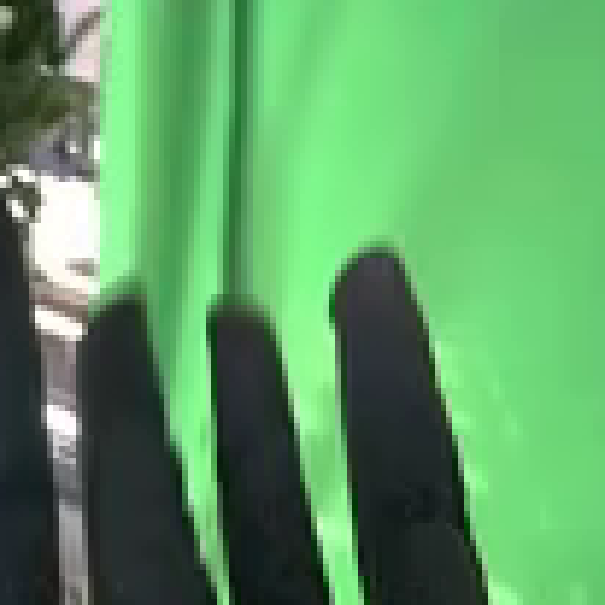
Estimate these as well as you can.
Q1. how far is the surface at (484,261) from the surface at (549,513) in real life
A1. roughly 25.6 cm

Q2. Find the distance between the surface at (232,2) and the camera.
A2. roughly 118.6 cm

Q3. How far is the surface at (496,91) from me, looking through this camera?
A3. roughly 110.1 cm

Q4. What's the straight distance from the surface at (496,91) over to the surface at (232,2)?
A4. roughly 45.7 cm

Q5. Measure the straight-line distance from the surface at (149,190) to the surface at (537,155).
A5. roughly 66.2 cm

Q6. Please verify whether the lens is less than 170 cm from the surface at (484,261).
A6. yes

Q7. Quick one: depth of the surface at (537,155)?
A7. roughly 109.3 cm

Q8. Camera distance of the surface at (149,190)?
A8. roughly 120.3 cm

